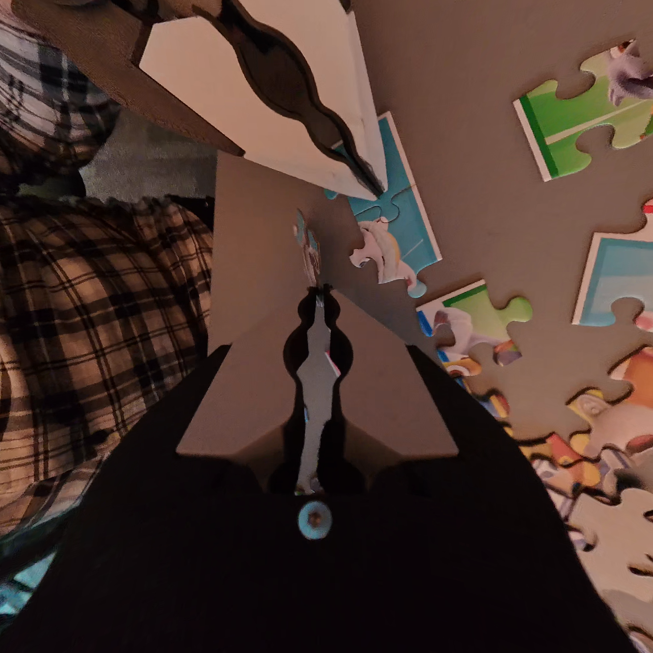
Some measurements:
Give me the range from the camera to the spot at column 52, row 321.
About 24.4 cm.
Give me the range from the camera to the spot at column 127, row 28.
About 8.8 cm.
Give me the range from the camera to the spot at column 276, row 550.
About 4.7 cm.
